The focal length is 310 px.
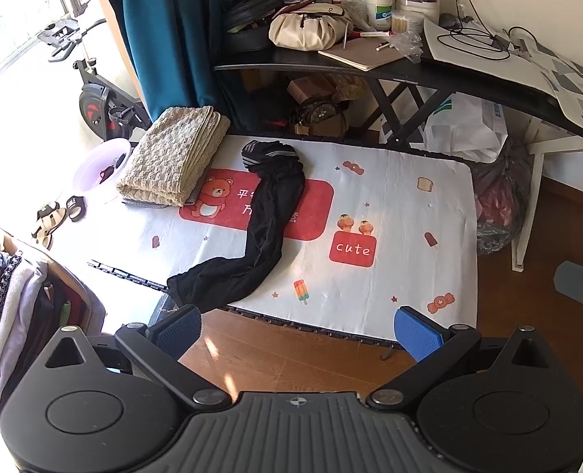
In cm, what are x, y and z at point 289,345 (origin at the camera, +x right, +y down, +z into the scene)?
(-0.8, 39.3, 106.4)

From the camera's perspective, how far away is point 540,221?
3.904 ft

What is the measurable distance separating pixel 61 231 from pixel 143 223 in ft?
3.911

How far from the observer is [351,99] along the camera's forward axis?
1.190 m

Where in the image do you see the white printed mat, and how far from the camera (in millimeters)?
(399,211), 693 millimeters

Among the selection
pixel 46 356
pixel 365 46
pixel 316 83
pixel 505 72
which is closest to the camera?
pixel 46 356

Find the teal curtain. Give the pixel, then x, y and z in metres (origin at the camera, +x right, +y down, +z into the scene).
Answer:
(165, 35), at (-0.343, -0.542, 0.642)

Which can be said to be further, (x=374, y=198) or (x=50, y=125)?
(x=50, y=125)

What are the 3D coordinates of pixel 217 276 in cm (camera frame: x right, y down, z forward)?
(-15.9, 8.6, 64.3)

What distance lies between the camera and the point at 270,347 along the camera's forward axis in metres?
1.067

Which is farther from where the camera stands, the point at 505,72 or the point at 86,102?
the point at 86,102

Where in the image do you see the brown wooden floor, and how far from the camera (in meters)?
(254, 346), 1.074 meters

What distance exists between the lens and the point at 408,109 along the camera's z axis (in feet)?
4.216

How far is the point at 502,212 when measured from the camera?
1001 mm

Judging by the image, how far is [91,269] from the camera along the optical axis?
28.39 inches

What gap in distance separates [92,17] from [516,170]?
7.618 ft

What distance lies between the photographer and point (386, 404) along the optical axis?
0.196 ft

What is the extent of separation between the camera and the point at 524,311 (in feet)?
3.243

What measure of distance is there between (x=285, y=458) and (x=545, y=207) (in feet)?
5.981

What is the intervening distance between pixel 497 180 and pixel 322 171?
2.631 feet
